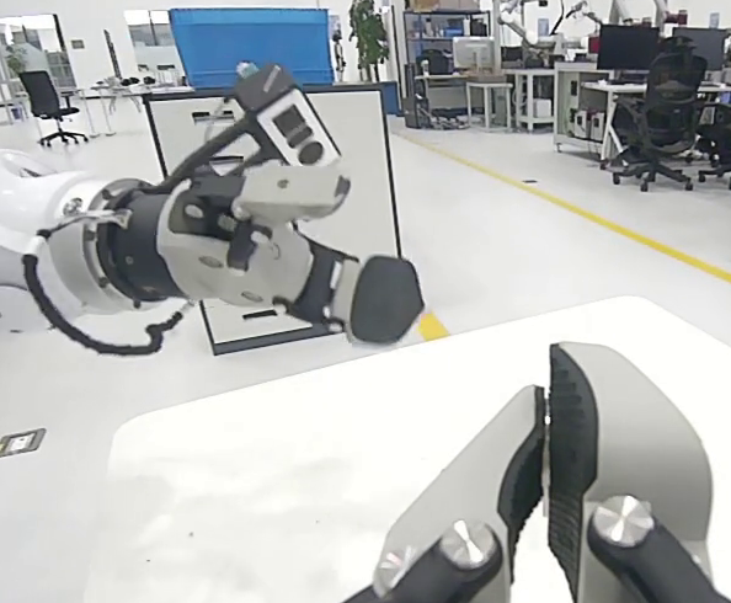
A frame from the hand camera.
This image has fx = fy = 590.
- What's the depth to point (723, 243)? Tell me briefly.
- The camera is separated from point (723, 243) by 301 centimetres.
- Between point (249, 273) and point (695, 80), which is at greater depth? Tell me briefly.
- Ranking point (249, 273) and point (695, 80) by depth, the farther comes out as point (695, 80).
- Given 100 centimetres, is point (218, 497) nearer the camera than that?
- Yes.
